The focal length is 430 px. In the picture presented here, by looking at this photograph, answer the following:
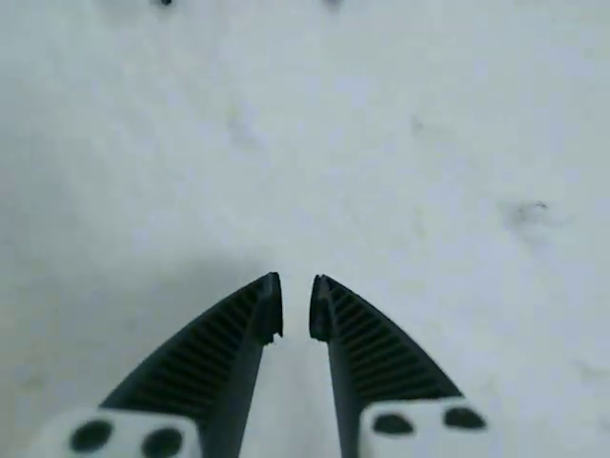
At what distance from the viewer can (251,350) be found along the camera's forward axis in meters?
0.108

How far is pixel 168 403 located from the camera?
84 millimetres

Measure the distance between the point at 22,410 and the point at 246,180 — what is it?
0.120 meters

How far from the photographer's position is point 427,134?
0.509 feet

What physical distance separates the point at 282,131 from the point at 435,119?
5.5cm

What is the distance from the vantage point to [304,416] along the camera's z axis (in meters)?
0.161

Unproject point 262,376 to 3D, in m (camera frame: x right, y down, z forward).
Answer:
(-0.014, 0.057, 0.160)

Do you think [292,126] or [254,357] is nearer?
[254,357]

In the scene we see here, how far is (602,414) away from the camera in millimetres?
161

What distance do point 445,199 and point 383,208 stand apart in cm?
2.2

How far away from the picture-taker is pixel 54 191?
0.517 feet

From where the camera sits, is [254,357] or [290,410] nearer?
[254,357]

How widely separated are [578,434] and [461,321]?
0.063 metres

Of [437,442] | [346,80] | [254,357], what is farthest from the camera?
[346,80]

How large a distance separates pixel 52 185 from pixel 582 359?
0.204 metres

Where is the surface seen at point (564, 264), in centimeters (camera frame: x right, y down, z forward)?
(9.6, 1.5, 15.8)

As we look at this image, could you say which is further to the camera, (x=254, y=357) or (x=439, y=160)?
(x=439, y=160)

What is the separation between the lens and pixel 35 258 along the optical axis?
0.159 m

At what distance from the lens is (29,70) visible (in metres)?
0.157

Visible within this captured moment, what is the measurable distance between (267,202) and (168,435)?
9.3cm

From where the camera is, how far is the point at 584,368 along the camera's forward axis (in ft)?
0.525

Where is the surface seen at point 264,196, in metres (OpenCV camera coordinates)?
(-0.013, -0.009, 0.156)

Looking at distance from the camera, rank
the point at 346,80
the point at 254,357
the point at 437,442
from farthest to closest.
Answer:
the point at 346,80, the point at 254,357, the point at 437,442
